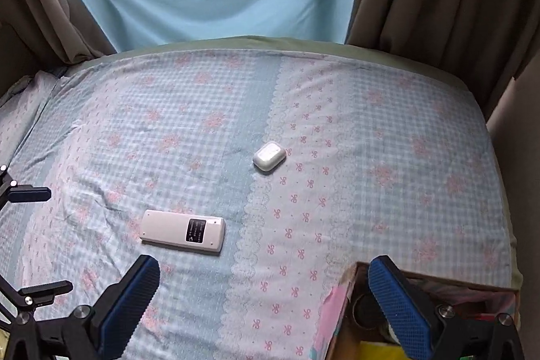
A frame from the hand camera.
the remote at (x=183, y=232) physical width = 0.06 meters
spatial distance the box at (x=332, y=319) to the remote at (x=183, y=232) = 0.27 meters
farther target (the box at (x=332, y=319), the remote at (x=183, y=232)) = the remote
